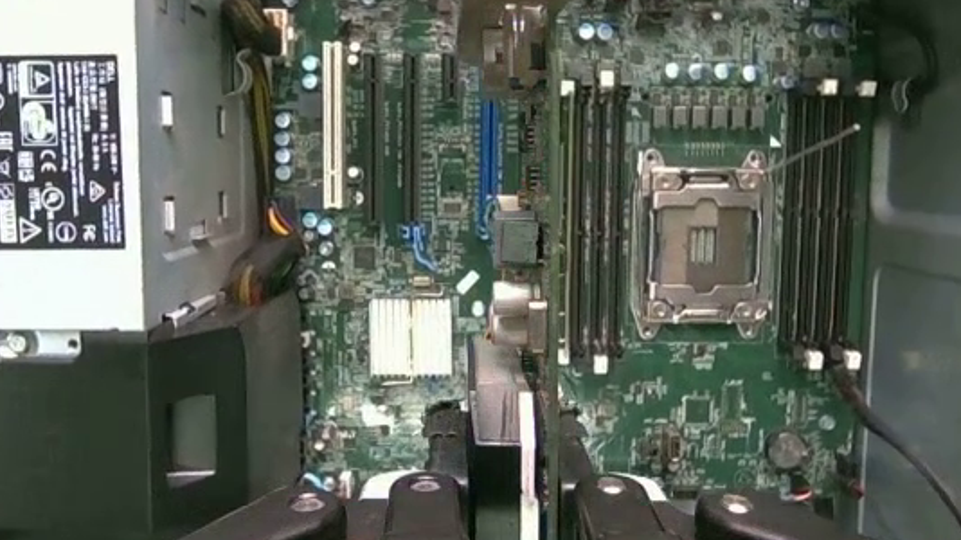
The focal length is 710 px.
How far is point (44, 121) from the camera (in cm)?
23.4
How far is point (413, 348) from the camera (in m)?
0.382
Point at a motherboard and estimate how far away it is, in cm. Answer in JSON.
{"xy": [682, 164], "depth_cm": 38.0}
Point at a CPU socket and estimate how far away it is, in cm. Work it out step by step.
Pixel: (702, 222)
Edges: (700, 322), (703, 167)
Size in the image = sqrt((703 - 700)^2 + (322 - 167)^2) = 155 px
Physical size ≈ 8.4 cm
Depth = focal length * physical size / size in the image = 710 * 8.4 / 155 = 38.5 cm
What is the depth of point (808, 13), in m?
0.375
